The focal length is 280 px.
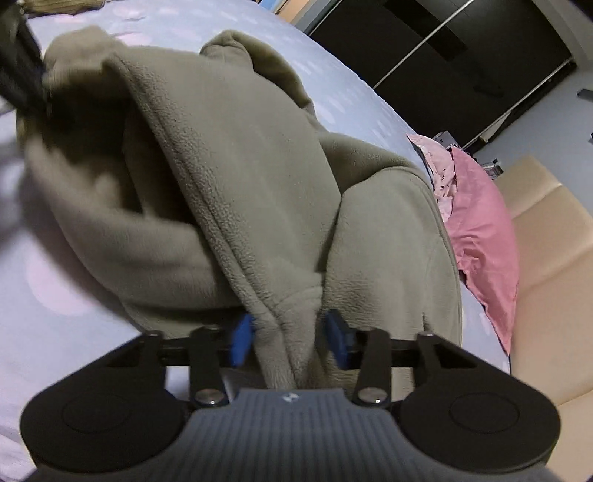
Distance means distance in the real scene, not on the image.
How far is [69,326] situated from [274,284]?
0.539 feet

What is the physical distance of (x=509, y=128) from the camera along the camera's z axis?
1654 millimetres

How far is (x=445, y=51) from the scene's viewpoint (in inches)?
60.05

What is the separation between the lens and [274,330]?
0.407 ft

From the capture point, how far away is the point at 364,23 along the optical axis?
5.389 feet

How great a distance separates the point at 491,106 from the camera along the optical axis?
1.62 metres

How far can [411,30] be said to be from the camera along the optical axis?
152.8cm

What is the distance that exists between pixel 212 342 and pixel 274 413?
4.1 centimetres

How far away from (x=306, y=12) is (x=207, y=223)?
8.216ft

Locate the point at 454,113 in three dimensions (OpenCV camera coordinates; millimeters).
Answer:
(1315, -1130, 1807)

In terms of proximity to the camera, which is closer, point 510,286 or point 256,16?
point 510,286

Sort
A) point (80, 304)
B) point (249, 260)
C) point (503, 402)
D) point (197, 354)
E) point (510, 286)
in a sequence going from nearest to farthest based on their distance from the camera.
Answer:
point (503, 402), point (197, 354), point (249, 260), point (80, 304), point (510, 286)

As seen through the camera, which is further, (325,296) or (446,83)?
(446,83)

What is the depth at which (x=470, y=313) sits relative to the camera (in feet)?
1.85

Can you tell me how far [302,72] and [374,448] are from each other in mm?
906

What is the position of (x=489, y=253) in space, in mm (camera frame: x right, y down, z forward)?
(510, 8, 596)

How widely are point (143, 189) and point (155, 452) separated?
0.456ft

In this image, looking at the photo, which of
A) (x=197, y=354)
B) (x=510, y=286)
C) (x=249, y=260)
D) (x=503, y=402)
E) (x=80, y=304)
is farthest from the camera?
(x=510, y=286)

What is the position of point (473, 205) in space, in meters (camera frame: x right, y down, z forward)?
(0.494, -0.125, 0.644)

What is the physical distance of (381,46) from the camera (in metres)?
1.72

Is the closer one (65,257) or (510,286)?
(65,257)

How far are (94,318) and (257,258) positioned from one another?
0.486 feet

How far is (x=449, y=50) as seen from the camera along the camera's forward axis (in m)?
1.50
